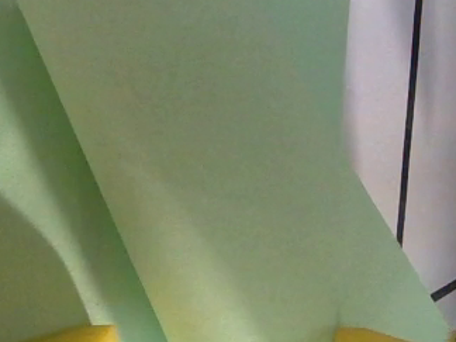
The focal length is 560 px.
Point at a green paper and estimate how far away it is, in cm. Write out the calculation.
Pixel: (262, 247)
Opposite edges: (124, 239), (333, 134)
Span in pixels = √((333 - 124)² + (239 - 134)²) = 234 px
Real span ≈ 3.6 cm
Depth = focal length · real span / span in pixels = 560 · 3.6 / 234 = 8.6 cm
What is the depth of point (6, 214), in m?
0.080
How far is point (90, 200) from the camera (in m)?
0.089
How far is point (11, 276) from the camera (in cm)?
8.2
